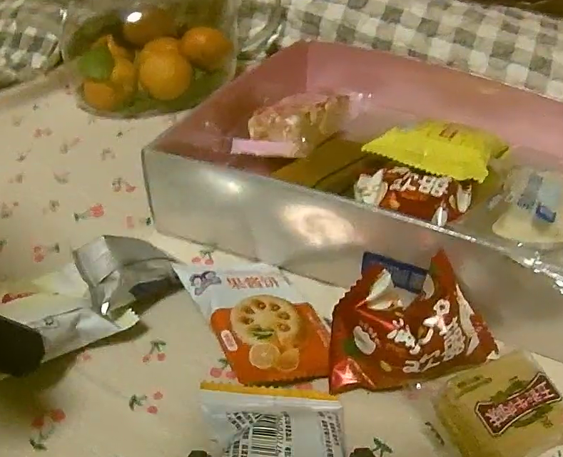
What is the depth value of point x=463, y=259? About 7.7 inches.
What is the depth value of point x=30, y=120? About 15.0 inches.
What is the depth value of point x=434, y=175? About 9.7 inches.
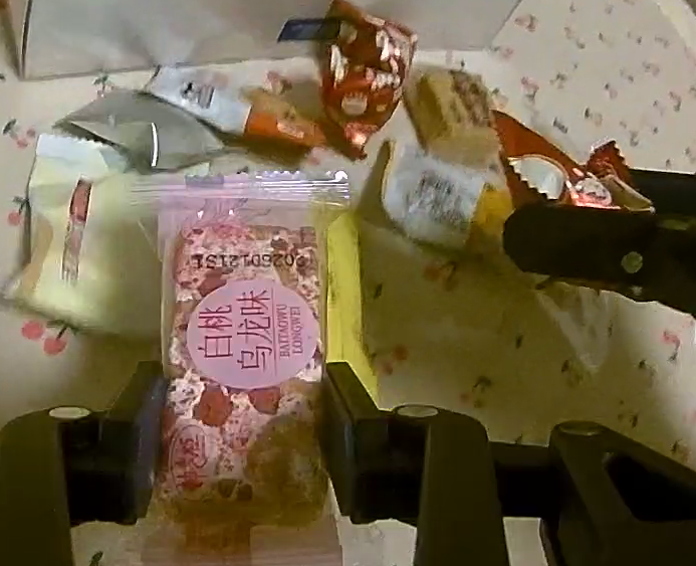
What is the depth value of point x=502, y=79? About 15.2 inches.
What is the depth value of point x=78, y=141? About 10.0 inches.
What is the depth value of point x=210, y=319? About 5.9 inches.
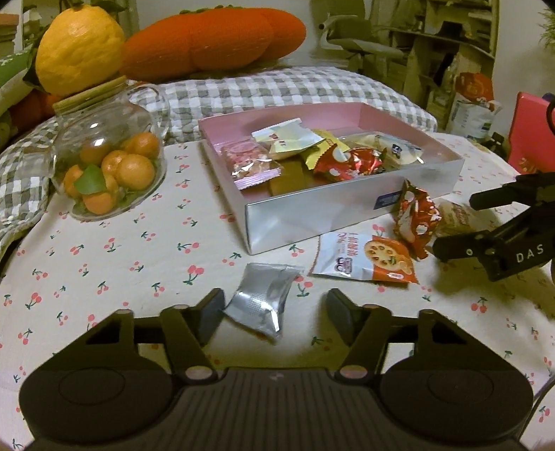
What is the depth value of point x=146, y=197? About 9.8 inches.
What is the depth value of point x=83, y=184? About 7.7 inches.
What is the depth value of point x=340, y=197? About 7.4 inches.
